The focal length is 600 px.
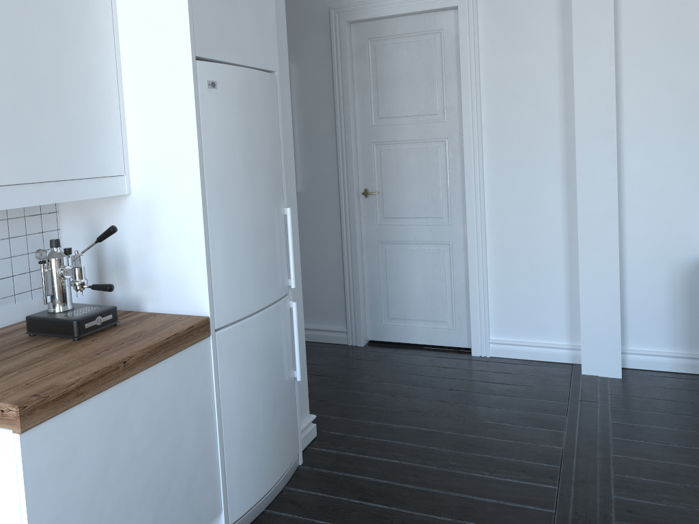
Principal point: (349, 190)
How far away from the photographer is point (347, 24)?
427 cm

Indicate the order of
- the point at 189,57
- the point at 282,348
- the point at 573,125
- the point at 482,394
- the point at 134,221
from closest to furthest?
the point at 189,57 < the point at 134,221 < the point at 282,348 < the point at 482,394 < the point at 573,125

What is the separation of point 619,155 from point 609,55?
0.62 metres

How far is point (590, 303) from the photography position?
3621 mm

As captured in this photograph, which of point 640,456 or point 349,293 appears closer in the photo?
point 640,456

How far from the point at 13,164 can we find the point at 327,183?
2762 mm

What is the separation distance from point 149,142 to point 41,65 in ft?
1.46

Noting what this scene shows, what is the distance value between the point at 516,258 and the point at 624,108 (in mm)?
1146

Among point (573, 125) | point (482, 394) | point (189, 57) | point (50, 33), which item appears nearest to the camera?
point (50, 33)

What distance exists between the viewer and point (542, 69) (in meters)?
3.80

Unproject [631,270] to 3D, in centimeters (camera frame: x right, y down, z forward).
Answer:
(174, 49, 370)

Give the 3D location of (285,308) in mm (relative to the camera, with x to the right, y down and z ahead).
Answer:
(-285, 528, 2680)

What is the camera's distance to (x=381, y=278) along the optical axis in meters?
4.40

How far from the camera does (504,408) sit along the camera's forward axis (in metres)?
3.28

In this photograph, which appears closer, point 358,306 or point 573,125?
point 573,125

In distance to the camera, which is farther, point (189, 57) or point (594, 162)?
point (594, 162)

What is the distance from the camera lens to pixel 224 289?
225cm

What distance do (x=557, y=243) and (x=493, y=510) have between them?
1.90 metres

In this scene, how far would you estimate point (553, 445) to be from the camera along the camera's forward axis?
286 cm

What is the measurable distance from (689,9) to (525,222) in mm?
1556

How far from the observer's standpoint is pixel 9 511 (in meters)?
1.50

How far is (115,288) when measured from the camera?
2.34 m

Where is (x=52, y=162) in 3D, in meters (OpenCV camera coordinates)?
(-0.96, -0.09, 1.95)
